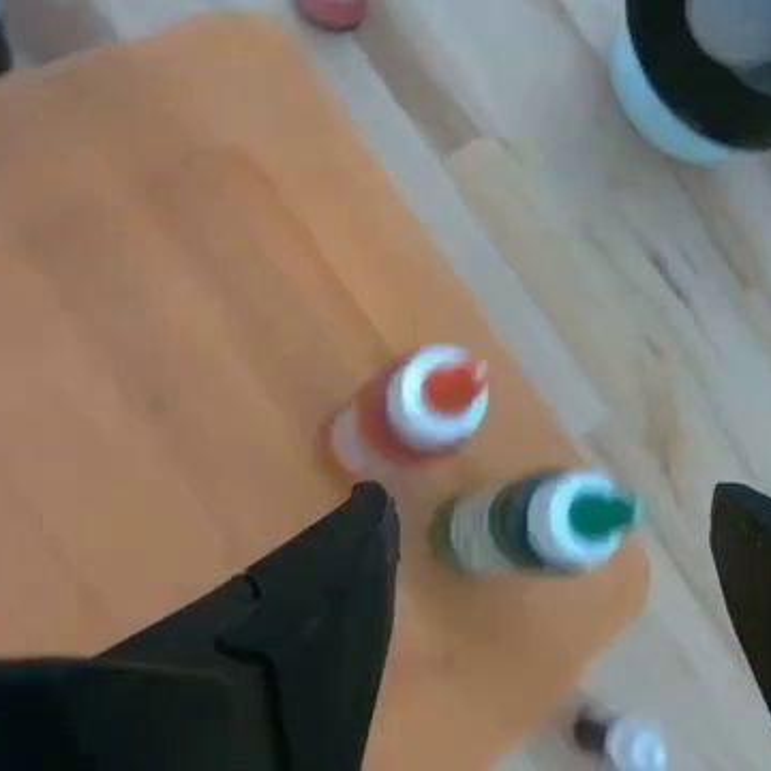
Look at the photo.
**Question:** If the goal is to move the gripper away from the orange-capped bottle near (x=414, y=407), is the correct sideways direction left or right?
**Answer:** Right.

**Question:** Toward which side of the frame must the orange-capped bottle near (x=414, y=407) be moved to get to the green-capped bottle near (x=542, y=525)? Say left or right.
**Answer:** Right.

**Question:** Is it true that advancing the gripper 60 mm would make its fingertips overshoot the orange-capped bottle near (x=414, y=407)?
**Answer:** Nope.

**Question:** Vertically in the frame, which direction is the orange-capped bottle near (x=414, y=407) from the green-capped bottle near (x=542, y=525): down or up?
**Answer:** Up.

